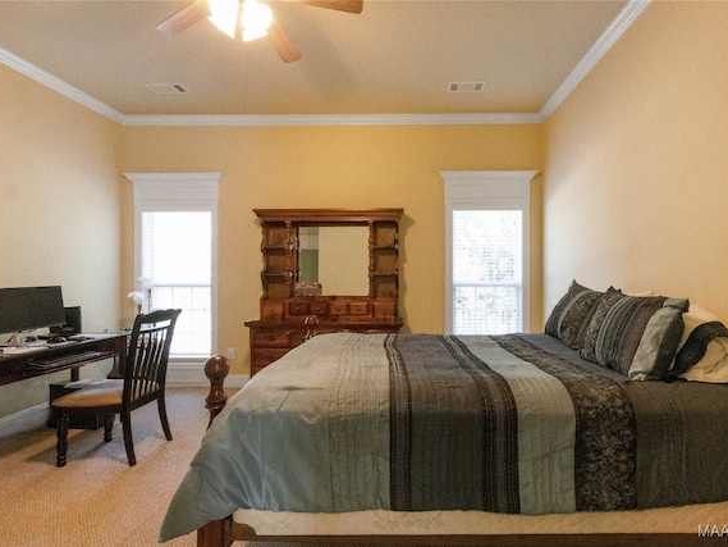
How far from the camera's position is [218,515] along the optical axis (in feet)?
4.84

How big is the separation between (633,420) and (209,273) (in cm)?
426

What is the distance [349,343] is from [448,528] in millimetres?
1290

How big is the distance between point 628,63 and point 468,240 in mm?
2180

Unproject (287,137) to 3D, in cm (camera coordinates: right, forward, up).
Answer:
(-86, 468, 152)

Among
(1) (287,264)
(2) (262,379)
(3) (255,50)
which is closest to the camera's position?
(2) (262,379)

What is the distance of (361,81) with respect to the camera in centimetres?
380

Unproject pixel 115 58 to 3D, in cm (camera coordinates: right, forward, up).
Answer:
(-205, 348, 178)

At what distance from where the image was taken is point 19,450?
10.2 feet

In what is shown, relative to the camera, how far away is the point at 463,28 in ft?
9.81

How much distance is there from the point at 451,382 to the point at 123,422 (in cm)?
233

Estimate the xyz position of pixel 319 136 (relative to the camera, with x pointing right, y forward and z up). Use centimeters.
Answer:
(-50, 466, 153)

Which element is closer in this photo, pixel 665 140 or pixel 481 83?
pixel 665 140

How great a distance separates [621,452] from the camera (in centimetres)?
150

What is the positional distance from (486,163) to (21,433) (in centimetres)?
500

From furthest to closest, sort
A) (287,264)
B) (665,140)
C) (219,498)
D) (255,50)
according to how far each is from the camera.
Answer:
(287,264) > (255,50) > (665,140) > (219,498)

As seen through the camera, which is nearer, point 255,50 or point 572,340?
point 572,340

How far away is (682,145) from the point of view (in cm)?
228

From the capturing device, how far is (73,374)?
12.4 ft

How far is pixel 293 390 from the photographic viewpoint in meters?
1.61

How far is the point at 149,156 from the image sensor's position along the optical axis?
4.77 metres

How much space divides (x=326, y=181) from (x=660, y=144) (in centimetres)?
311

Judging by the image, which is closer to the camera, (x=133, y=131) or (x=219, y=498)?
(x=219, y=498)
